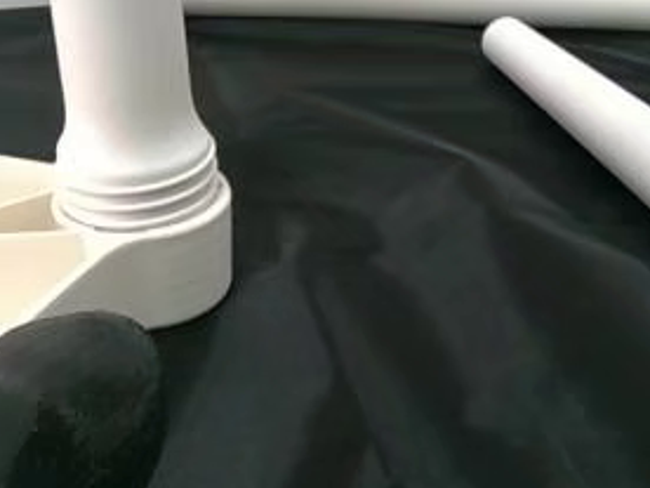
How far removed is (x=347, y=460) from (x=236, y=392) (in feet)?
0.131

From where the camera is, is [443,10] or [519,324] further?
[443,10]

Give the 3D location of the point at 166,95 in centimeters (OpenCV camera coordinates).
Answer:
(-4.3, -4.0, 26.4)

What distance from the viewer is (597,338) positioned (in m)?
0.284

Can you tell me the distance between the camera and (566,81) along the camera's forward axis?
0.414m

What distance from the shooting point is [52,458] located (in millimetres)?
74

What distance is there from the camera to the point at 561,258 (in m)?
0.324

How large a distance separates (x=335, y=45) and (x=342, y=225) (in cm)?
19.0

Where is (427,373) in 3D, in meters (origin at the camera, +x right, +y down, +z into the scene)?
(0.029, 0.037, 0.268)

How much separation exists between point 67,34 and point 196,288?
7.9 cm

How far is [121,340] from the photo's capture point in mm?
92

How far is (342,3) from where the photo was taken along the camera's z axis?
51.9cm

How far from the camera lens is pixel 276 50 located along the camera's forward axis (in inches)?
19.34

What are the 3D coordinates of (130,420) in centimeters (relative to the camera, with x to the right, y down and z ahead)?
(-1.8, 1.6, 8.8)

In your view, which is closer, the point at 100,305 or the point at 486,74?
the point at 100,305

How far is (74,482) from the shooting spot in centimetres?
7.6

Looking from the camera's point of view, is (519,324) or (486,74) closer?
(519,324)

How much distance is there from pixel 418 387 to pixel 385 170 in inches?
5.35

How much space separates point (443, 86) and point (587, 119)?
3.66 inches

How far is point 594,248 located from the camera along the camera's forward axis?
32.9 centimetres

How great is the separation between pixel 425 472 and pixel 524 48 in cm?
27.6
